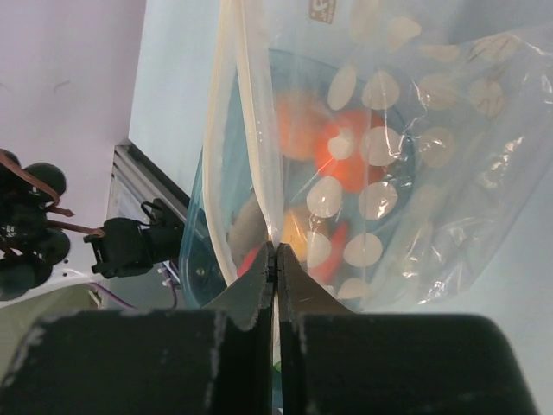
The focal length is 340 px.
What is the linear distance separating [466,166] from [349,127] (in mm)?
109

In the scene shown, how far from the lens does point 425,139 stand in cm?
30.5

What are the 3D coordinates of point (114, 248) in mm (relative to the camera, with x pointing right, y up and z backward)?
(-240, -67, -501)

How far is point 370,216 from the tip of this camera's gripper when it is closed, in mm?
192

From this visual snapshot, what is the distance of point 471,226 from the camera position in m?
0.30

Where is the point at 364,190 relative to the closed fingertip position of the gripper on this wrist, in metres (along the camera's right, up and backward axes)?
(0.083, 0.029, -0.167)

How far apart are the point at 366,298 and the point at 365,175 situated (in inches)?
4.72

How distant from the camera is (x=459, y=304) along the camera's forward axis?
30.6 centimetres

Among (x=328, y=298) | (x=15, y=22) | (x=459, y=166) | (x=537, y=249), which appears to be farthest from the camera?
(x=15, y=22)

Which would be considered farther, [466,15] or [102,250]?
[102,250]

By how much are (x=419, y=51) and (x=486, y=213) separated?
156mm

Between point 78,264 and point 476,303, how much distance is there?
50.0cm

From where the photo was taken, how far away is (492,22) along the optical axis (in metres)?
0.27

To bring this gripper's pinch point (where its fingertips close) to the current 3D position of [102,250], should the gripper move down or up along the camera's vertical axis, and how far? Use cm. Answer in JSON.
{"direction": "down", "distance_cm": 5.2}

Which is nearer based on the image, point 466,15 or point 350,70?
point 466,15

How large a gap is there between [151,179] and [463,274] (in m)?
0.56

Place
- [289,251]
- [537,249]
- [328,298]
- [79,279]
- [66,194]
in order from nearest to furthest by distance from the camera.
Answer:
[328,298] < [289,251] < [537,249] < [79,279] < [66,194]

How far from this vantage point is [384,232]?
1.061 ft

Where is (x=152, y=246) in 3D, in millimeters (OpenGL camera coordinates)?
(-200, -70, -547)

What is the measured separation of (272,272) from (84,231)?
48.5 cm

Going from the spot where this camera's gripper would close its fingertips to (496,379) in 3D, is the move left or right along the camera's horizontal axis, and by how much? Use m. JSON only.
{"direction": "right", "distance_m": 0.021}

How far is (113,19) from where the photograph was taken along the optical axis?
63.6cm

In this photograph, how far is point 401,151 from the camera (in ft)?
1.02

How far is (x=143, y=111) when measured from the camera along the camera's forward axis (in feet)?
2.17

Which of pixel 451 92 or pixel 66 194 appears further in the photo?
pixel 66 194

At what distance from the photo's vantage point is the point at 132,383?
0.03 metres

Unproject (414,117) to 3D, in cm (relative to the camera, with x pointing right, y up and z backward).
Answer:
(12.5, 7.8, -30.7)
